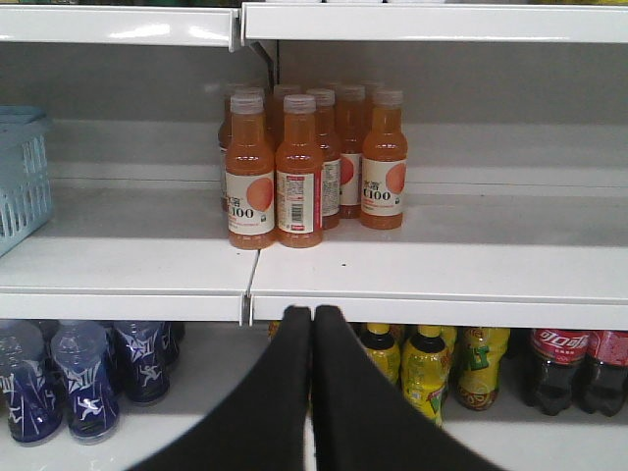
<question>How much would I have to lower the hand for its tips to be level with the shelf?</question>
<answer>0.225 m.</answer>
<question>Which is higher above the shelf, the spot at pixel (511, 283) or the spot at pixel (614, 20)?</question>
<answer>The spot at pixel (614, 20).</answer>
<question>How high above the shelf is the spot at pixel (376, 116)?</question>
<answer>0.160 m.</answer>
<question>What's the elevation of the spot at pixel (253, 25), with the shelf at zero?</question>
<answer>0.282 m.</answer>
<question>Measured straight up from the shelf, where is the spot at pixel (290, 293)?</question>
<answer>0.000 m.</answer>
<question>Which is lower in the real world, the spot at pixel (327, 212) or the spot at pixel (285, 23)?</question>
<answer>The spot at pixel (327, 212).</answer>
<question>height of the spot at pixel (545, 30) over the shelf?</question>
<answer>0.281 m.</answer>
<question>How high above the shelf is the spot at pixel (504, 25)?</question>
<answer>0.285 m.</answer>
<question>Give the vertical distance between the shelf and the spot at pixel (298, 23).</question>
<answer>0.285 m.</answer>
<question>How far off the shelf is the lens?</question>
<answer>0.301 m.</answer>
